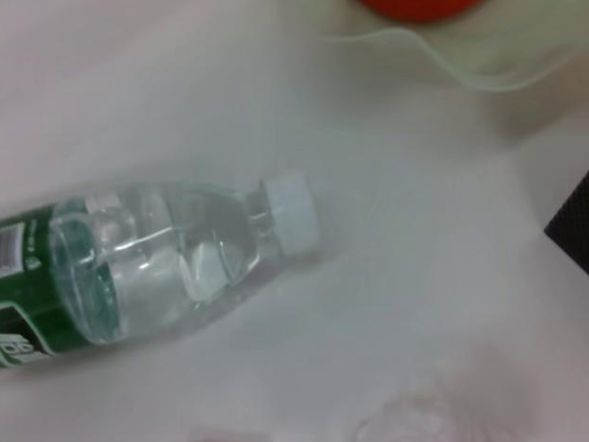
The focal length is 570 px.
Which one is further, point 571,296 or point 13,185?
point 13,185

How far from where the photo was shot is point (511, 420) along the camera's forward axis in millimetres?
217

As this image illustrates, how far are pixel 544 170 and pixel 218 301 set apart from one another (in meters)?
0.15

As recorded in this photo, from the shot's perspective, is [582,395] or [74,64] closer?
[582,395]

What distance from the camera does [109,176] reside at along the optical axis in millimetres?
281

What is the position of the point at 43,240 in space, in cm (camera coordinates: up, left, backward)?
(-0.7, 9.1, -20.9)

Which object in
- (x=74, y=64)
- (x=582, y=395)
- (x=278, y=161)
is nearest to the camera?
(x=582, y=395)

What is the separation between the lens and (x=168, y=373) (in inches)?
9.48

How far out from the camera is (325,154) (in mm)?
271

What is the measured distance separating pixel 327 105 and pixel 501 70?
0.08 m

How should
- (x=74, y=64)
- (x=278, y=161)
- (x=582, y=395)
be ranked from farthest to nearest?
1. (x=74, y=64)
2. (x=278, y=161)
3. (x=582, y=395)

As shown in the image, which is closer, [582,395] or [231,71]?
[582,395]

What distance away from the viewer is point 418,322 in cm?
23.6

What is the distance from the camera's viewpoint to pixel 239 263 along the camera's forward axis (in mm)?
250

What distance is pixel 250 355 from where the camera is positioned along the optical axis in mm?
239

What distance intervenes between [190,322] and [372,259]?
0.274 feet

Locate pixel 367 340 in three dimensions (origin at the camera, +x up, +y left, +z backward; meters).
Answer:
(-0.050, -0.030, -0.235)

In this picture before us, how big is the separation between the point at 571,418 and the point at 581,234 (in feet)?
0.23

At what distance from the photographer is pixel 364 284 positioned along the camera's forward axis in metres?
0.24

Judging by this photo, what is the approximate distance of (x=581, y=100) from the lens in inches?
10.39

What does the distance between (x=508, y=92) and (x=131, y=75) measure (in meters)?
0.19

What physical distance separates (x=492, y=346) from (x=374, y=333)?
47mm

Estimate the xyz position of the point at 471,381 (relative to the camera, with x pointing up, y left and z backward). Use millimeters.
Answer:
(-63, -70, -224)
